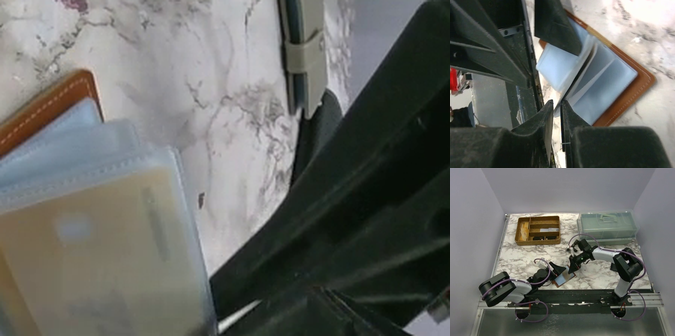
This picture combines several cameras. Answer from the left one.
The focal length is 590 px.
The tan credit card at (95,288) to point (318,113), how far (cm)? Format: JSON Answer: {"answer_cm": 37.8}
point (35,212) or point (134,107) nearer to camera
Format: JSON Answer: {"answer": "point (35,212)"}
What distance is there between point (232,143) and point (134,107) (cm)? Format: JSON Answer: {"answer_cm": 12.1}
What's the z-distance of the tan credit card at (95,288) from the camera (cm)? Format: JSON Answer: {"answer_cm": 16.0}
